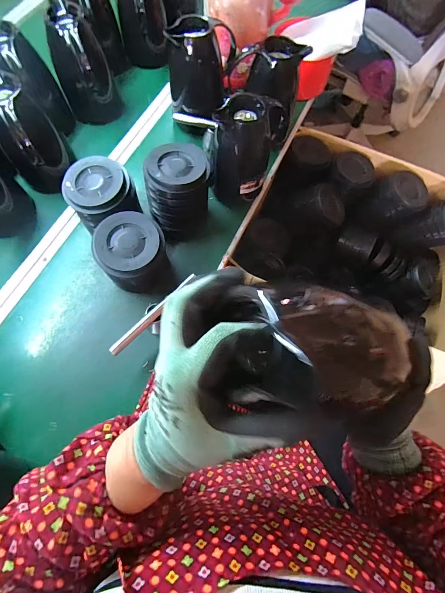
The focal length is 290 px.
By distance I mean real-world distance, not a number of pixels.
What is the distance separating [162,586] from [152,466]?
7.4 centimetres

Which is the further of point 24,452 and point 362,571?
point 24,452

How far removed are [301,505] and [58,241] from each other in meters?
0.645

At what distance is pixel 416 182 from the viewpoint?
0.790 metres

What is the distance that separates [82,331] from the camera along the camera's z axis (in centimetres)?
57.6

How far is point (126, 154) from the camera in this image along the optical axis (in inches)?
28.01

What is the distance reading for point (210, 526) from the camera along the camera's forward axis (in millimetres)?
242

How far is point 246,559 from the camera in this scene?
0.708 ft

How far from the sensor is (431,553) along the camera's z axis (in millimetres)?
285

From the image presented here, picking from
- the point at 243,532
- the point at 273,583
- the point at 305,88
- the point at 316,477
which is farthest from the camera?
the point at 305,88

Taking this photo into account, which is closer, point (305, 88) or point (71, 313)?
point (71, 313)

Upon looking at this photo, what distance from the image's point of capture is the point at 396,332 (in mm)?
288

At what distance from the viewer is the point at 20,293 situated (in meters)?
0.591

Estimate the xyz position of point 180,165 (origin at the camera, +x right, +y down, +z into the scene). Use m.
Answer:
(-0.080, -0.249, 0.552)

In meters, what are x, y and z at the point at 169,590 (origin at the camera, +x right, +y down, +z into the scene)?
(-0.035, 0.196, 0.193)

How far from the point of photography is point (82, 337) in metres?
0.573

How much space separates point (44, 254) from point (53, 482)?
20.61 inches

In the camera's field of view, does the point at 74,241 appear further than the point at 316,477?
Yes

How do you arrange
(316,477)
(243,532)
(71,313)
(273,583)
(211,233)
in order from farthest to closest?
1. (211,233)
2. (71,313)
3. (316,477)
4. (243,532)
5. (273,583)

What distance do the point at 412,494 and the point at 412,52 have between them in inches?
55.01

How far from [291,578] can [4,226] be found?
741mm

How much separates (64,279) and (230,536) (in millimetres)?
547

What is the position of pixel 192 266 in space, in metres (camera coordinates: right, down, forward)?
(-0.069, -0.069, 0.659)
